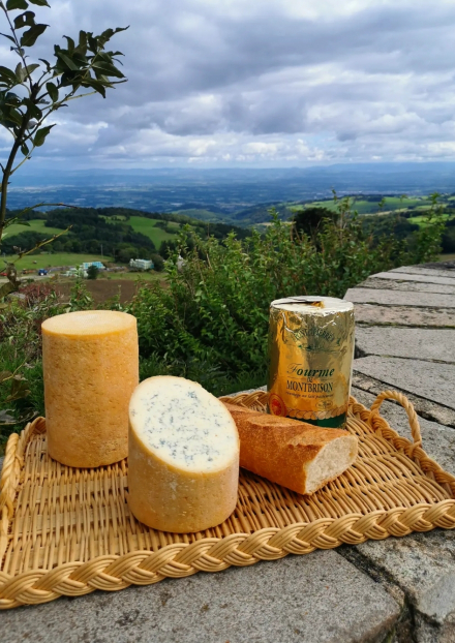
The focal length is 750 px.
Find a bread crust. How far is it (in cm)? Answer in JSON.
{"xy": [282, 447], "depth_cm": 92.3}
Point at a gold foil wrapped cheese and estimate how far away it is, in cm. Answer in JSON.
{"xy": [310, 359], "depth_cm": 97.5}
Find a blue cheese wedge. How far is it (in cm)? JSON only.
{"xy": [180, 456], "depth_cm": 84.6}
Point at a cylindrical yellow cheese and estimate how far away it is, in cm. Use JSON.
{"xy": [89, 385], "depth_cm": 95.8}
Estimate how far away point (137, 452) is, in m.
0.854
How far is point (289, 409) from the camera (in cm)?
100.8
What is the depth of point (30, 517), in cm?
87.0
